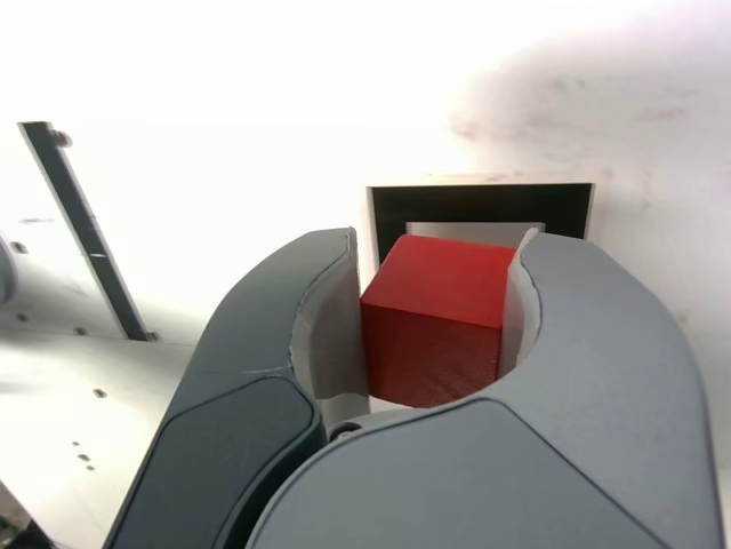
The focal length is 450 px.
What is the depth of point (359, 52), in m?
0.182
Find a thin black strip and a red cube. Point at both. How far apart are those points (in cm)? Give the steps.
Thin black strip: pixel (54, 166), depth ≈ 25.0 cm
Red cube: pixel (446, 349), depth ≈ 11.8 cm
Difference in the image plane ≈ 21.3 cm
Depth difference = 25.0 − 11.8 = 13.2 cm
Total distance = √(difference in the image plane² + depth difference²) = √(21.3² + 13.2²) = 25.1 cm
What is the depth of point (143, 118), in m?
0.221
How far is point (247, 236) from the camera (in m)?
0.243
